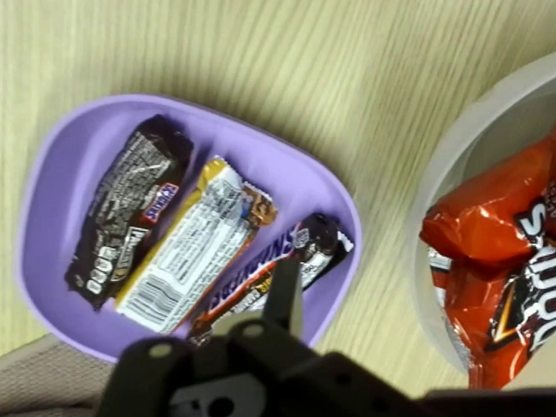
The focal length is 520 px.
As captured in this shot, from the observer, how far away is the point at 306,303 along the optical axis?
35.8 cm

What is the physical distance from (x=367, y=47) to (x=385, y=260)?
0.138 meters

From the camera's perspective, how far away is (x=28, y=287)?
33.0 cm

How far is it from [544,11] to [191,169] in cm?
21.3

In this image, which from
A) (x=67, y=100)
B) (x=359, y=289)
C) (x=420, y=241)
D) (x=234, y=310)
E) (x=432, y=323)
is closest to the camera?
(x=420, y=241)

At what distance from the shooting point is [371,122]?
29.9 cm

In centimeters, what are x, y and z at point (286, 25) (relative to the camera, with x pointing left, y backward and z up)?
(-0.5, -27.8, 9.6)

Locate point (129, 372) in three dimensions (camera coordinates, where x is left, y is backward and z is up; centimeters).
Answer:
(2.8, -10.3, -3.1)

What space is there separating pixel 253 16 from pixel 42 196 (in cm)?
15.2

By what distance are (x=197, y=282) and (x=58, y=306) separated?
0.094m

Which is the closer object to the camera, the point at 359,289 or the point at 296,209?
the point at 296,209

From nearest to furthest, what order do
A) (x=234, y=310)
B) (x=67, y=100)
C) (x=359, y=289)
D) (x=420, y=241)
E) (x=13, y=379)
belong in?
1. (x=420, y=241)
2. (x=67, y=100)
3. (x=234, y=310)
4. (x=359, y=289)
5. (x=13, y=379)

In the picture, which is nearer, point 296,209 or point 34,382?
point 296,209

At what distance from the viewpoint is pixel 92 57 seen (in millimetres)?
293

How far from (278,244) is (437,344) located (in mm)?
115

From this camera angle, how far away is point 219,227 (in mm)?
299

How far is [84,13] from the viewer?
28.4 centimetres

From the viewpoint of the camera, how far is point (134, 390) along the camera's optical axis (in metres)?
0.098

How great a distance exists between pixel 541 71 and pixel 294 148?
0.126 meters

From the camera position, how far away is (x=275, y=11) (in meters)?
0.275

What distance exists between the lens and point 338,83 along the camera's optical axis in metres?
0.290

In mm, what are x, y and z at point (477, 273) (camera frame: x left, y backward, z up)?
(-96, -243, -31)

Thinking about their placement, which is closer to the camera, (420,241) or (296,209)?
(420,241)
